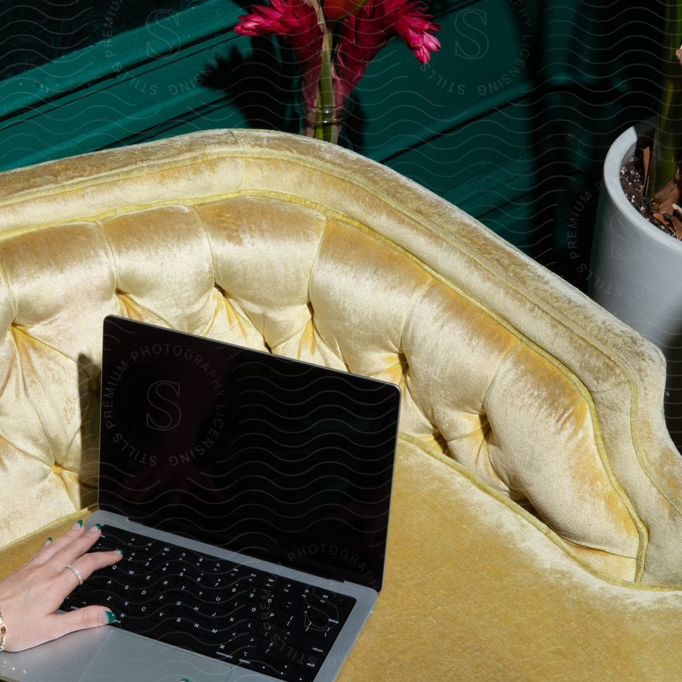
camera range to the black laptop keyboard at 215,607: 182.5 centimetres.
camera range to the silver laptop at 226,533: 188.3 centimetres.
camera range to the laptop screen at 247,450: 182.8 centimetres.
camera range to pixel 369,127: 280.8 centimetres.
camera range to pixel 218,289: 205.0 centimetres.
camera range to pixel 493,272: 194.5 centimetres.
